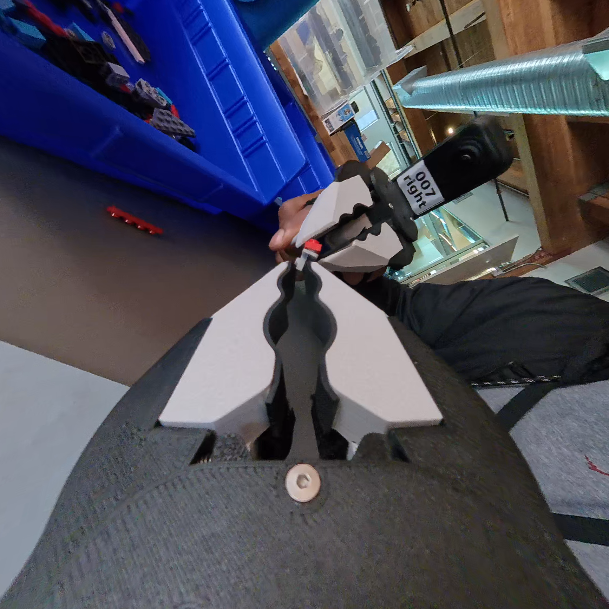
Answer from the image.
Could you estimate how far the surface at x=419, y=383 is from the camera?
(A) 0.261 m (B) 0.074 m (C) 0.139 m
B
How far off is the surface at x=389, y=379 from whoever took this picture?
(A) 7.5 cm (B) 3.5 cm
A
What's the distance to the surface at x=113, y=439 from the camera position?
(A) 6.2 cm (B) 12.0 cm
A
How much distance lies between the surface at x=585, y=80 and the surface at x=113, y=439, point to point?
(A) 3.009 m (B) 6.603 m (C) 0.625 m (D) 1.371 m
A
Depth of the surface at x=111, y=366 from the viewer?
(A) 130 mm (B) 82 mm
A
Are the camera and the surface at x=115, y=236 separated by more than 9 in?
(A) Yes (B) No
B
